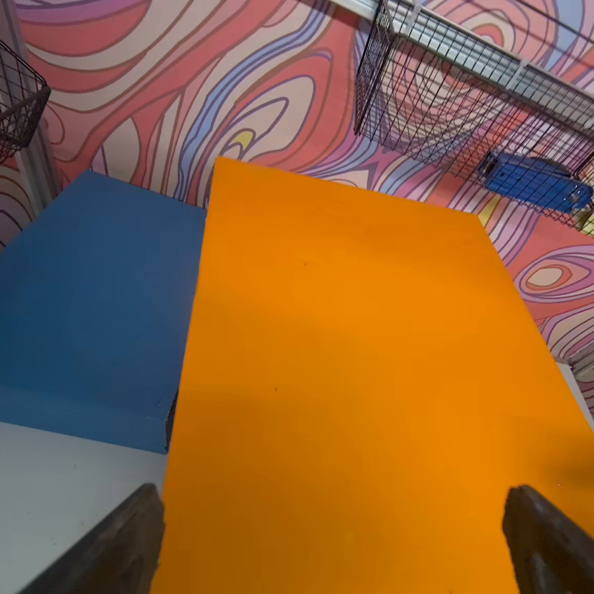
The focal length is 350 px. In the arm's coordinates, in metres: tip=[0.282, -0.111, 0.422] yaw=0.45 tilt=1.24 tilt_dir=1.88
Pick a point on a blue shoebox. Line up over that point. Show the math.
Blue shoebox: pixel (62, 313)
Spot straight below the gripper: (266, 553)
Error right in the image ≈ -0.214 m
Error up in the image ≈ 0.240 m
Image right, in the arm's axes = (cos(yaw), sin(yaw)) = (cos(0.45), sin(0.45)) = (0.900, 0.435)
Image up, in the arm's axes = (-sin(yaw), cos(yaw)) = (-0.435, 0.900)
Move = error right × image right + error up × image up = -0.214 × (0.900, 0.435) + 0.240 × (-0.435, 0.900) = (-0.297, 0.123) m
Target = tip + move = (0.282, -0.111) + (-0.297, 0.123) = (-0.015, 0.012) m
Length of the move = √((-0.297)² + 0.123²) = 0.321 m
Lined up before the move (within 0.02 m)? 0.321 ≥ 0.02, so no
